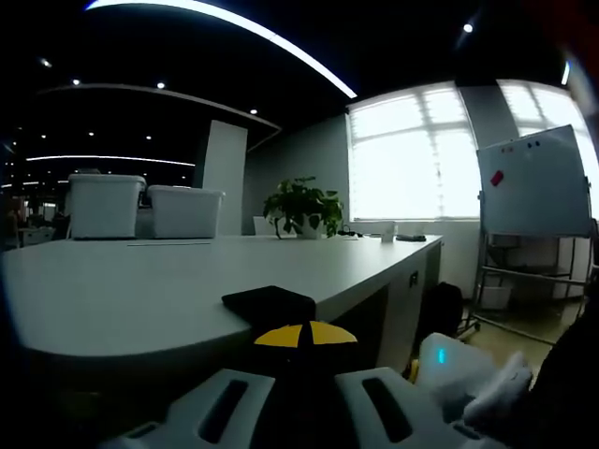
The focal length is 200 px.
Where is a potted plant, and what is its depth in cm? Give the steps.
Pixel: (303, 208)
Edge pixels: (263, 208), (341, 206)
Apparent size = √((341 − 263)² + (208 − 206)²) = 78 px
Physical size ≈ 41.5 cm
Distance = focal length × physical size / apparent size = 200 × 41.5 / 78 = 106.4 cm
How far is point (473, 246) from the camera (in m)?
1.531
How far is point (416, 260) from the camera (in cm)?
41.8
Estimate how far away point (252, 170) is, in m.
4.646
